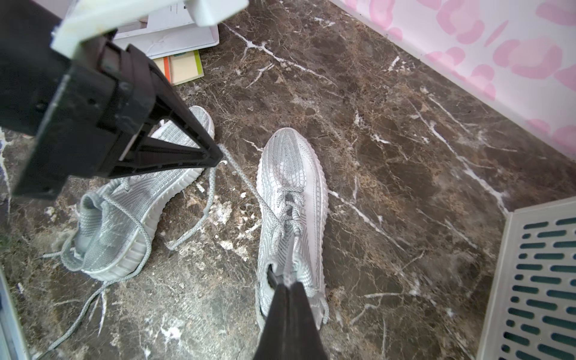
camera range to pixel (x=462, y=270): 26cm
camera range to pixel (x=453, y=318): 24cm
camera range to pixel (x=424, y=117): 33cm
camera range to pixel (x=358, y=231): 28cm
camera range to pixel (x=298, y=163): 29cm
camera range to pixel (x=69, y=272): 28cm
